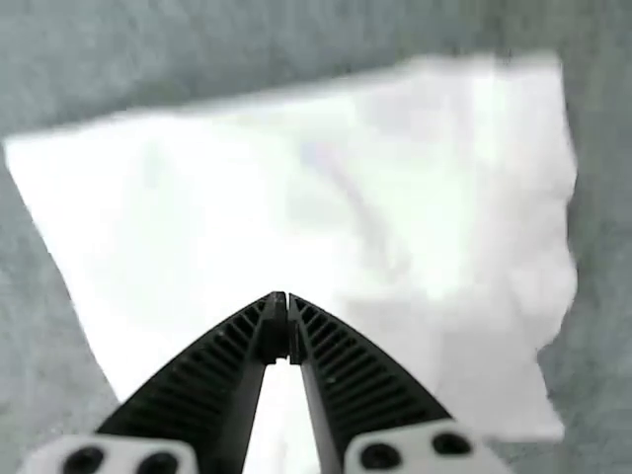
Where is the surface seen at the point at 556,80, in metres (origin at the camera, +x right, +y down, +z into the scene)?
(0.088, -0.053, 0.157)

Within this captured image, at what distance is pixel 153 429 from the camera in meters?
0.081

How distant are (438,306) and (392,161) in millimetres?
65

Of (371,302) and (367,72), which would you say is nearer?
(367,72)

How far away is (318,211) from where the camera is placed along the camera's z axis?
0.564 ft

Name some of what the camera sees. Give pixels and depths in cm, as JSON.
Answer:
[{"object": "white shirt", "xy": [395, 178], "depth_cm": 16.8}]

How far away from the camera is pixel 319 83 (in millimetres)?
157

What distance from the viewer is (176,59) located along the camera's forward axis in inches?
6.04

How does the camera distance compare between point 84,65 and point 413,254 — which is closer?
point 84,65

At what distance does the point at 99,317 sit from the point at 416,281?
0.131 m

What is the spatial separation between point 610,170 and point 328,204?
106 millimetres

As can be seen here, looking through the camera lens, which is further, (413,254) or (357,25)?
(413,254)

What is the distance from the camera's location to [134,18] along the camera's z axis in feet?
0.490

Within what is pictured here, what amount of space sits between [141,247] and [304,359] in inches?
3.79

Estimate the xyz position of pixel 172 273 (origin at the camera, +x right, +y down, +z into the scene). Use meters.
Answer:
(-0.053, 0.017, 0.180)

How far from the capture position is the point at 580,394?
0.661 ft

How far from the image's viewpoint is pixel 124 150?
0.163 m

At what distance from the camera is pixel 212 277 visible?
0.181 m
